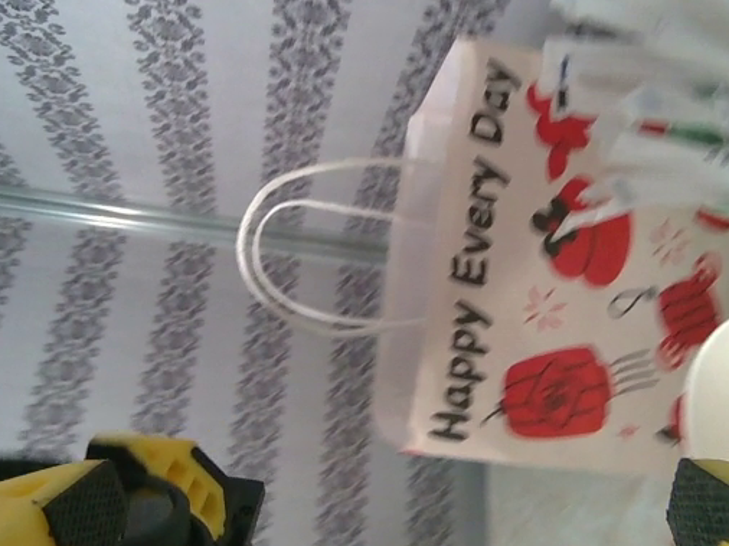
Input: Do you think point (190, 134) or the bag at (553, 283) is closer to the camera?
Output: It's the bag at (553, 283).
Input: Do you think point (294, 98) or point (538, 239) is closer to the camera?
Output: It's point (538, 239).
Input: Do you think point (588, 280) or point (22, 411) is closer to the camera?
Output: It's point (588, 280).
Input: Do you think point (26, 356) or point (101, 81) is closer to the camera?
Output: It's point (101, 81).
